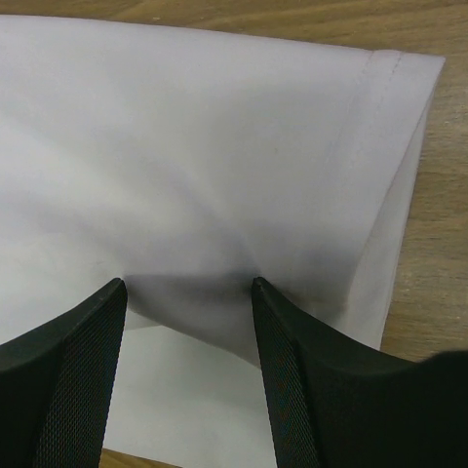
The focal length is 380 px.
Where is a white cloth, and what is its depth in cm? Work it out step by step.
Location: (68, 155)
Edge pixels: (120, 449), (166, 28)
Apparent size = sqrt((166 - 120)^2 + (449 - 28)^2) = 424 px
True size ≈ 19.4 cm
Distance = focal length * true size / apparent size = 380 * 19.4 / 424 = 17.4 cm
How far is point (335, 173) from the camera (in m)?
0.13
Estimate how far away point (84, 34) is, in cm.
15.1
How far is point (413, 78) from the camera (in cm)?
11.8
